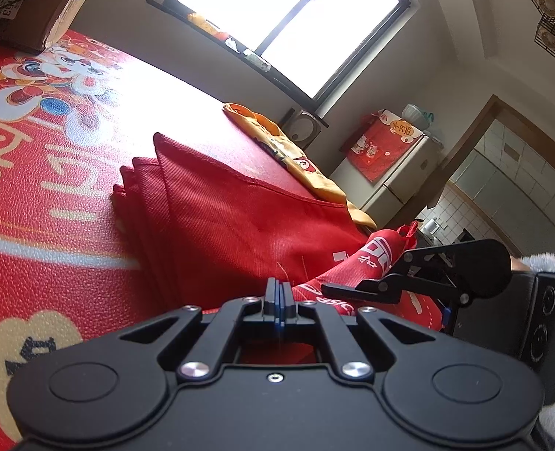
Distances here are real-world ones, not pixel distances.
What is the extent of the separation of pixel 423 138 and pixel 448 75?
1.098m

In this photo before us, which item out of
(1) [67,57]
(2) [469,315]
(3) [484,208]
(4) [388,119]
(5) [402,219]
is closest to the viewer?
(2) [469,315]

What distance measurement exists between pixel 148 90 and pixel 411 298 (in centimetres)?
58.0

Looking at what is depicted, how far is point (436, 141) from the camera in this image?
1.871 metres

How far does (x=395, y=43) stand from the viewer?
1.747m

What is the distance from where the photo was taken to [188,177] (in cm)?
14.6

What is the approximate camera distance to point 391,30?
171.5cm

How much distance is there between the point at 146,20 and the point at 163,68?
0.987ft

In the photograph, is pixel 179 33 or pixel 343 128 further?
pixel 343 128

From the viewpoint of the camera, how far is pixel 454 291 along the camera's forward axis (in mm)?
161

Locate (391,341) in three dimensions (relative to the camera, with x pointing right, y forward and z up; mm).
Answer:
(33, 69, -33)

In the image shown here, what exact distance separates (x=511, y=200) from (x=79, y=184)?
424.9 centimetres

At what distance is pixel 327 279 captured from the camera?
0.209 m

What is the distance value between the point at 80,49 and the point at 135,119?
0.973ft

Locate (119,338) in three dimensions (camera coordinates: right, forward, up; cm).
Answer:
(-4.7, 6.7, -3.4)

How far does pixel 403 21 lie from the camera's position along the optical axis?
1643mm

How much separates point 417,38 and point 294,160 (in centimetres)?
217.5

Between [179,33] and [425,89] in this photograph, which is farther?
[425,89]

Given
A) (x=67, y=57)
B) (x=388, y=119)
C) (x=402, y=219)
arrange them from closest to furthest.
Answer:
(x=67, y=57), (x=388, y=119), (x=402, y=219)

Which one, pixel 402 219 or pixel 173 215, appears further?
pixel 402 219

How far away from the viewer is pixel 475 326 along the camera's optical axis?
0.495 feet

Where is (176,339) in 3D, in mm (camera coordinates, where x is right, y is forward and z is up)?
(-30, 74, -34)

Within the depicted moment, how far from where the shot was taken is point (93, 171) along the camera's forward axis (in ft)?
0.513
